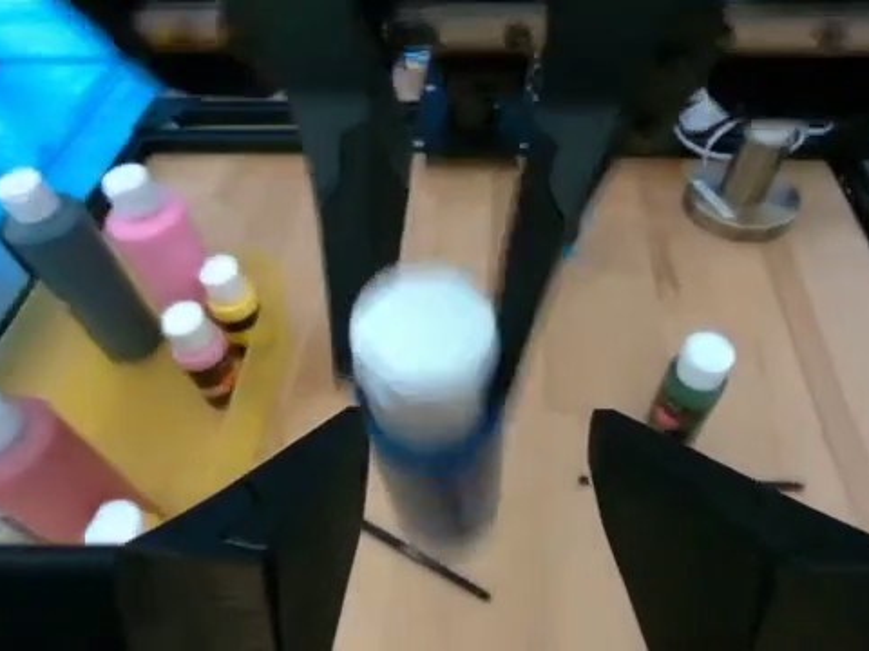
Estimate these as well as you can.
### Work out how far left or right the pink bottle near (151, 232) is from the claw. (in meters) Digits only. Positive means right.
-0.181

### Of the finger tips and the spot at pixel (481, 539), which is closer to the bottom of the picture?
the spot at pixel (481, 539)

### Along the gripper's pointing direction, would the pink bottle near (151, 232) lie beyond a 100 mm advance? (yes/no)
yes

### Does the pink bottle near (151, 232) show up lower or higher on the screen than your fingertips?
higher

